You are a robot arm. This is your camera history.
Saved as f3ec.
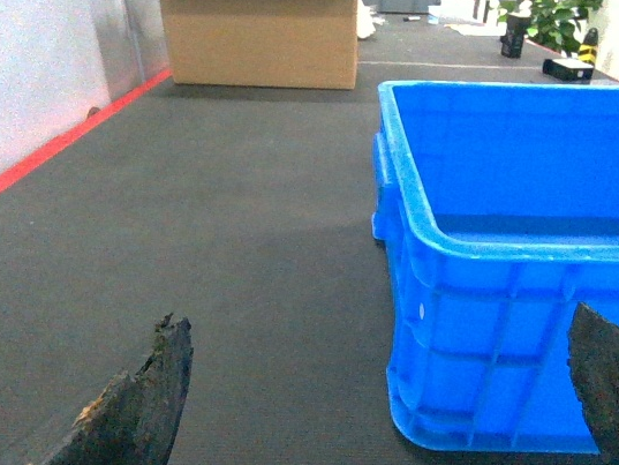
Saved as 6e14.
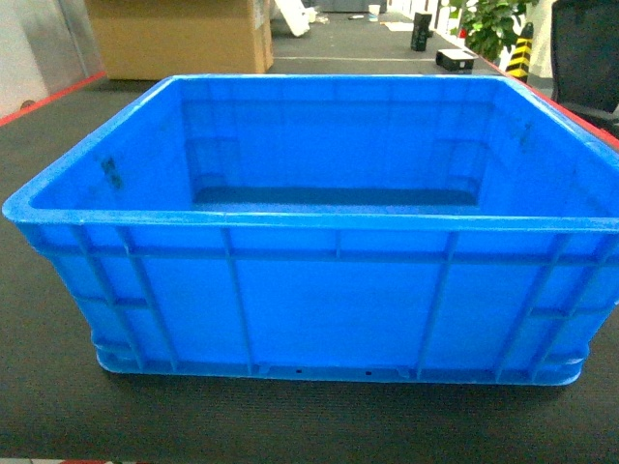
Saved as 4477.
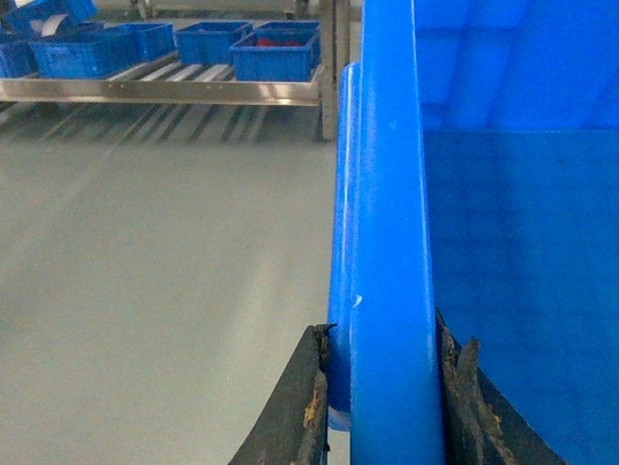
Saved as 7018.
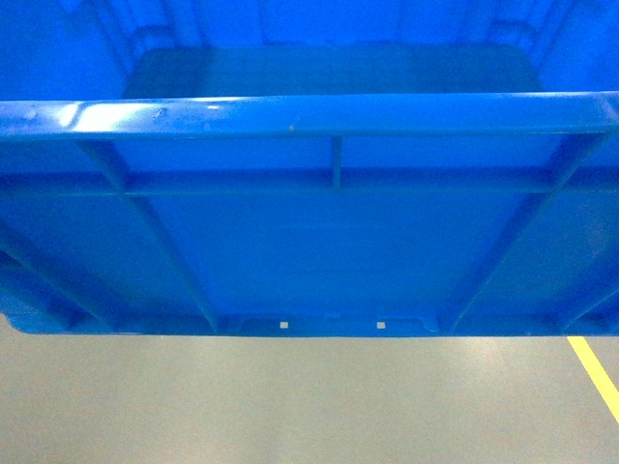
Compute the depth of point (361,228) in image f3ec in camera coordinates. 559 mm
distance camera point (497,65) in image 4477 257 mm
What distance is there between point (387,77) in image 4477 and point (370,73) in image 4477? 5 mm
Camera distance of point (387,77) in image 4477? 119 mm
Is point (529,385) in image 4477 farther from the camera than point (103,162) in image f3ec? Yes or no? no
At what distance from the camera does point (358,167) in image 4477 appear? 108 mm
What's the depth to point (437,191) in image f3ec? 540 mm
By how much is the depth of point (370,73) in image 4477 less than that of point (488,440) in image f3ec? 173 mm
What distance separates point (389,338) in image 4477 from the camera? 84 mm
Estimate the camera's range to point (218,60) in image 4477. 2252 mm
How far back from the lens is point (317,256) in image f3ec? 510 mm
